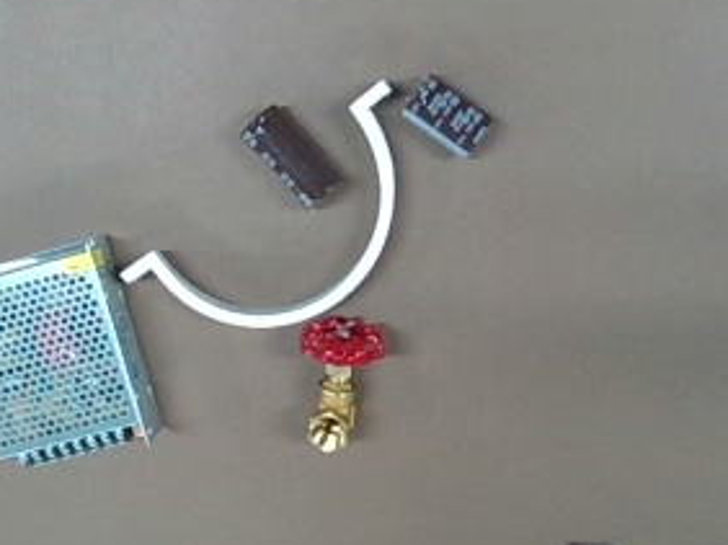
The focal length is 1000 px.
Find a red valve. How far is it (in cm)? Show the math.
Position in the image: (336, 339)
Opposite edges: (300, 340), (383, 340)
Apparent size = 383 − 300 = 83 px
Physical size ≈ 4.9 cm
Distance = focal length × physical size / apparent size = 1000 × 4.9 / 83 = 59.0 cm
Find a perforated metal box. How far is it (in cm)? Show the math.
Position in the image: (40, 324)
Opposite edges: (21, 260), (80, 452)
Apparent size = √((80 − 21)² + (452 − 260)²) = 201 px
Physical size ≈ 12.4 cm
Distance = focal length × physical size / apparent size = 1000 × 12.4 / 201 = 61.7 cm
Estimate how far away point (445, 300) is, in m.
0.617
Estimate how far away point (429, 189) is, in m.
0.610
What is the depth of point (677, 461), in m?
0.618
